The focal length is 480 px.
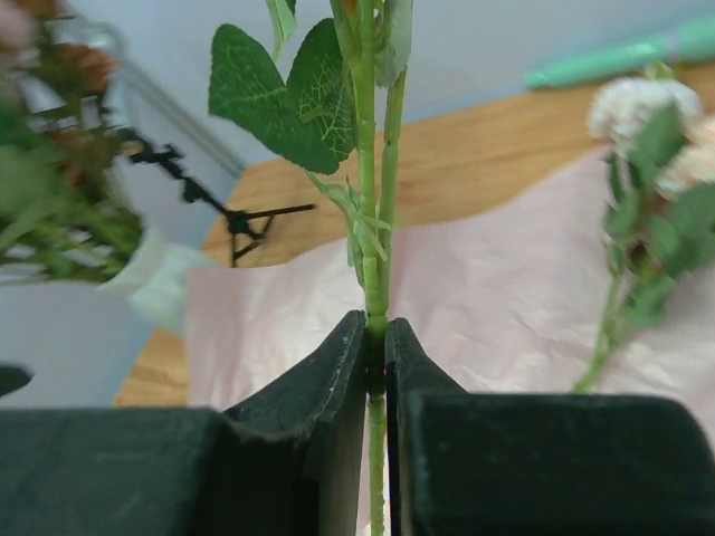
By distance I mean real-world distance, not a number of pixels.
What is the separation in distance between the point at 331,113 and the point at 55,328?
83.3 centimetres

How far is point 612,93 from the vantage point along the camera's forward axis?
44.4 cm

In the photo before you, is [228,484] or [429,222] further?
[429,222]

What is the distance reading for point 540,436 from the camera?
0.105 ft

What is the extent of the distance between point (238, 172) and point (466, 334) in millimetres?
729

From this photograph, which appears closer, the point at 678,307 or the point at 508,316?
the point at 678,307

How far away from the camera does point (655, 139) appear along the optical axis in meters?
0.377

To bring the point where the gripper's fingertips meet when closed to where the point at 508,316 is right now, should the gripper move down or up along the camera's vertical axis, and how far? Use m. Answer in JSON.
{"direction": "down", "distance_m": 0.028}

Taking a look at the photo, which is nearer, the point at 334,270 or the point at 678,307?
the point at 678,307

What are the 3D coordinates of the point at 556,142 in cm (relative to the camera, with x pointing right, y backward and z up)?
(22.9, -53.1, 14.4)

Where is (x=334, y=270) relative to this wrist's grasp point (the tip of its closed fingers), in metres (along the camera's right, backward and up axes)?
(-0.027, -0.306, 0.015)

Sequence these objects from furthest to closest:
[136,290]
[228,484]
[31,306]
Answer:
1. [31,306]
2. [136,290]
3. [228,484]

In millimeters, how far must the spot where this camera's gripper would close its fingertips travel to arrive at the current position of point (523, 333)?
311

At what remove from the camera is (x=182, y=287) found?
439 mm

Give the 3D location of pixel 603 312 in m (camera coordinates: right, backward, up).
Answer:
(0.209, -0.389, -0.037)

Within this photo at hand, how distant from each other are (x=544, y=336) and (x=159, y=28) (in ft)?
2.439

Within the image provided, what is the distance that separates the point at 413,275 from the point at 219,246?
480 mm

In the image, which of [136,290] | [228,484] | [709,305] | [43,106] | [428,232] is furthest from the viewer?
[428,232]

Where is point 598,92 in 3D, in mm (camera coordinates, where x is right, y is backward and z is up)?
(282, -536, 206)

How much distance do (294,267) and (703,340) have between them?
0.349 metres

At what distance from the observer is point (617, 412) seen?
0.033m

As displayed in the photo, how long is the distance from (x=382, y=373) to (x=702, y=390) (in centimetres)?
32.6

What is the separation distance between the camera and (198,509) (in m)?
0.033

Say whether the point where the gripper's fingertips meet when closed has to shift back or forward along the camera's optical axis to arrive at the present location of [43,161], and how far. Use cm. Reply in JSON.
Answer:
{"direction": "forward", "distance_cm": 19.4}

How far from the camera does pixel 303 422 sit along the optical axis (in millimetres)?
70

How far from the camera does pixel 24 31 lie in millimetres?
339

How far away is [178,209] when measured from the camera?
3.116 feet
